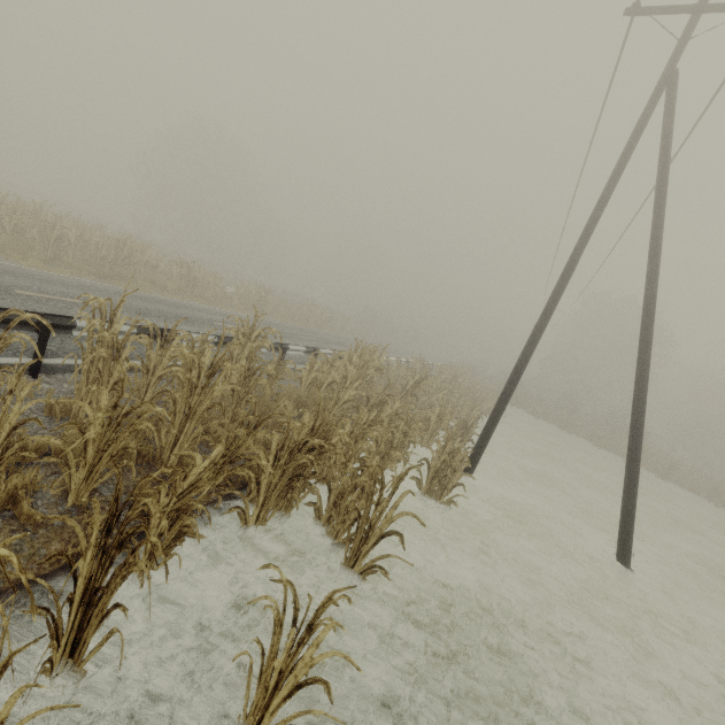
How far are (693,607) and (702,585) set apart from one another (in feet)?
8.05

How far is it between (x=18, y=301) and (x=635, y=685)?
12.7 meters

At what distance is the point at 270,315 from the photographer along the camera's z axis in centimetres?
2593

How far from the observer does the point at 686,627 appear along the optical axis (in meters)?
7.49

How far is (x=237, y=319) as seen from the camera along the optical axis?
7.56 metres

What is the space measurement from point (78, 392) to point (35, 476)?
4.70 ft

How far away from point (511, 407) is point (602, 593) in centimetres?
2793

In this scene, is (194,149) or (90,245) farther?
(194,149)

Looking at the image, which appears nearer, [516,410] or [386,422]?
[386,422]

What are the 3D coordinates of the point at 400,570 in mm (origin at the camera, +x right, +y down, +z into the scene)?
(569, 3116, 5515)

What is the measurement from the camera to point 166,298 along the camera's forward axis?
50.1 ft

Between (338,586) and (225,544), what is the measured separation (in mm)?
1515

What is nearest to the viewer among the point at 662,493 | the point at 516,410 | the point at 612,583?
the point at 612,583

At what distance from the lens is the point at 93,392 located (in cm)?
457

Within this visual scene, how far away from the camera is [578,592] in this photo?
7.12m

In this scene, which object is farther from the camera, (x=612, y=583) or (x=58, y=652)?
(x=612, y=583)

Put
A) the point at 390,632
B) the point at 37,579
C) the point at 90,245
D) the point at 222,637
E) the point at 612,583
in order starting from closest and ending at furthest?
the point at 37,579
the point at 222,637
the point at 390,632
the point at 612,583
the point at 90,245

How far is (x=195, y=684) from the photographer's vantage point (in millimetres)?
3039
